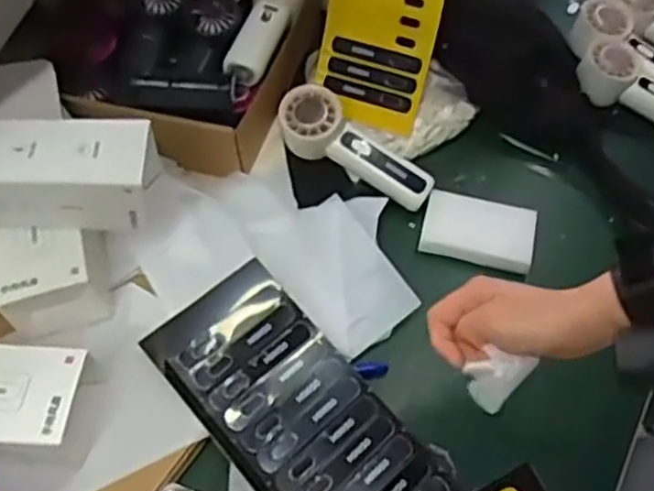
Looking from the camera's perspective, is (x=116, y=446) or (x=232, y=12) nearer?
(x=116, y=446)

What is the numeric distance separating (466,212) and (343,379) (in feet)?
0.651

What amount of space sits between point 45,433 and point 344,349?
223mm

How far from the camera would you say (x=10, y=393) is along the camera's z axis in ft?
1.639

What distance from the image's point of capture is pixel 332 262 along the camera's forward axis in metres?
0.625

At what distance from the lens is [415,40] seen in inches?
26.17

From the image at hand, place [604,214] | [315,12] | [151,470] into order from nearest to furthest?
[151,470] < [604,214] < [315,12]

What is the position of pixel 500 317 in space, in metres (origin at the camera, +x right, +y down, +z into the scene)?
(0.112, 0.046, 0.457)

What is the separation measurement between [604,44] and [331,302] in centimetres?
40.0

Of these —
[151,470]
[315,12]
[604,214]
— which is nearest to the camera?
[151,470]

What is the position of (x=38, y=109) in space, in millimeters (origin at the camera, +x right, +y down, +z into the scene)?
(-254, -122, 651)

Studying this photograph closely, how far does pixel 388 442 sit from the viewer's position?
55.1 centimetres

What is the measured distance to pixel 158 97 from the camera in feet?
2.190

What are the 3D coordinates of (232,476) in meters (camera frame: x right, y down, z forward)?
(-0.067, 0.165, 0.539)

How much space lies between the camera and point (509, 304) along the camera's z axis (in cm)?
45.5

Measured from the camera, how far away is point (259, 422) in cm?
55.2

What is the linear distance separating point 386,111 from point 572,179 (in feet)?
0.649

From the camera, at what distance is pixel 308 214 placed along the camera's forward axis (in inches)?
25.77

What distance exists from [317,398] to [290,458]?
47 millimetres

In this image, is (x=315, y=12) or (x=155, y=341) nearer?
(x=155, y=341)

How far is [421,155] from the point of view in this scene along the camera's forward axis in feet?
2.277

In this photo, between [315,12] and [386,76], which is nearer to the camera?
[386,76]

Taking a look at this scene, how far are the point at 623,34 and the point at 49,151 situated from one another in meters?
0.579
